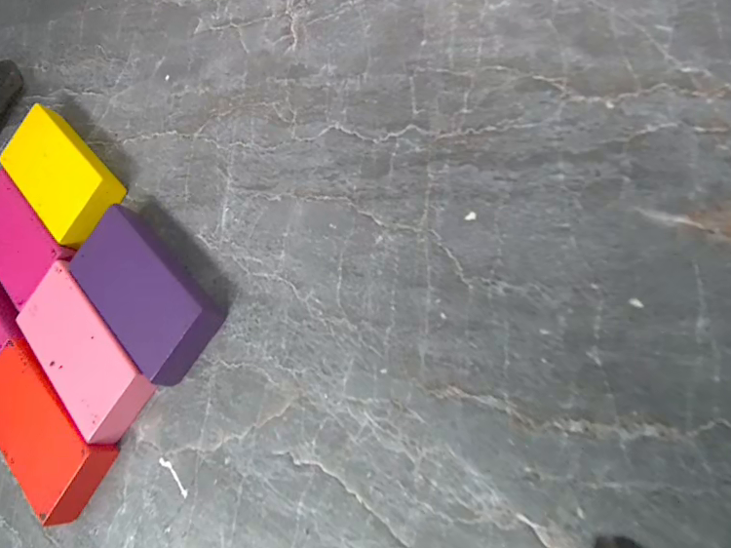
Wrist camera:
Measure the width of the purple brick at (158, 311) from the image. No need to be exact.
33 mm.
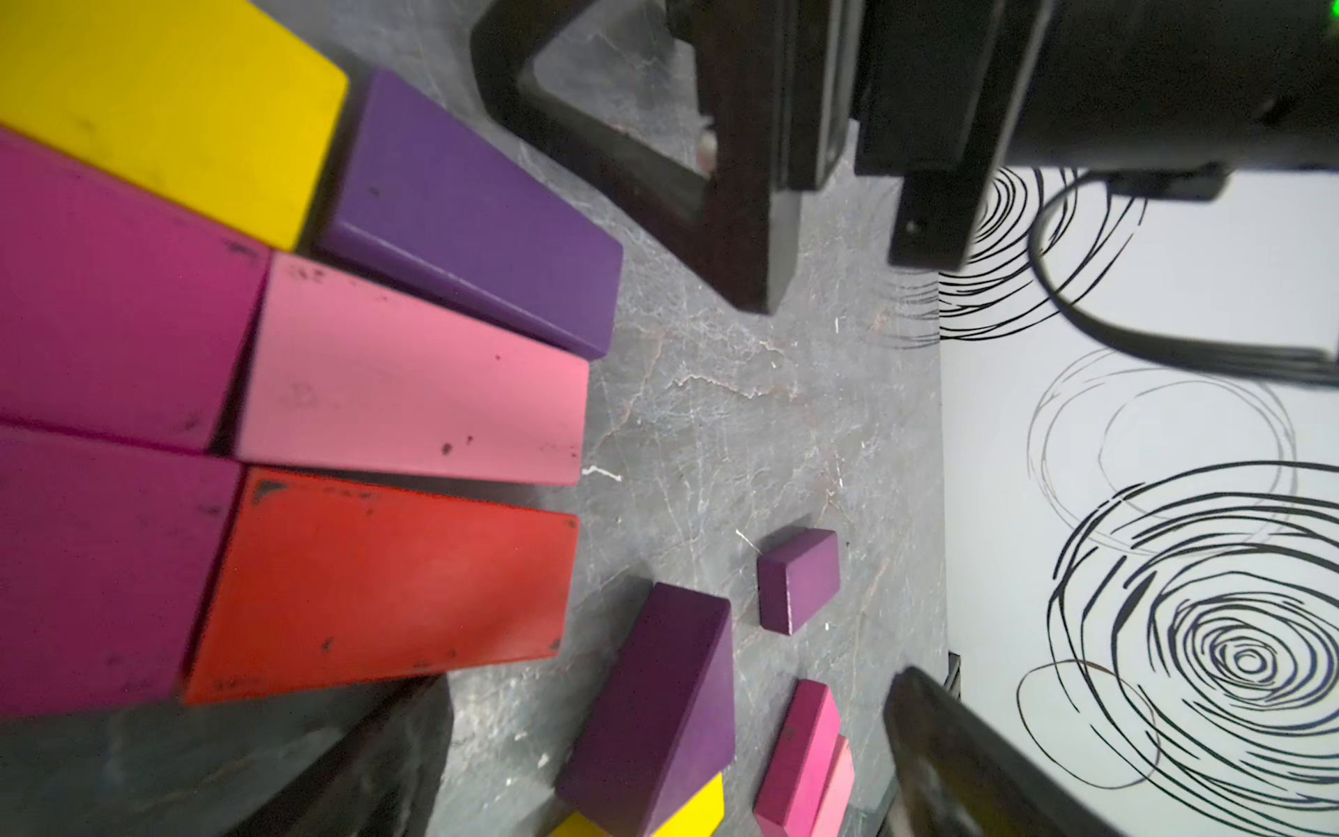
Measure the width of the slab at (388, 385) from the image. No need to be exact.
28 mm.
